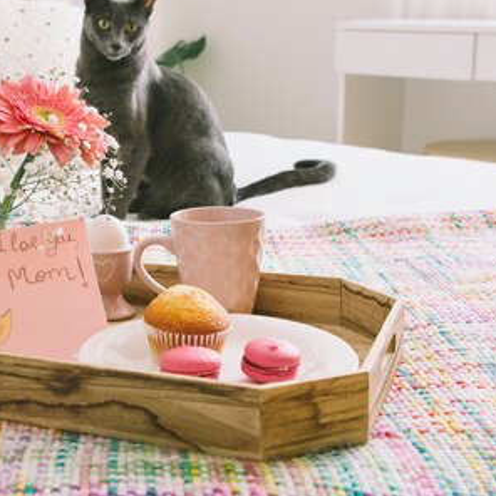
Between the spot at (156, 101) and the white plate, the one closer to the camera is the white plate.
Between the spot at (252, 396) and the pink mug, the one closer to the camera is the spot at (252, 396).
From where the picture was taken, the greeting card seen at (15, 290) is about 1.31 m away.
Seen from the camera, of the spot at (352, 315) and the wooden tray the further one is the spot at (352, 315).
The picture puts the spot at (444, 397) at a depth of 1.24 m.
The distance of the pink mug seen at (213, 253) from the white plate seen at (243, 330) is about 0.08 m.
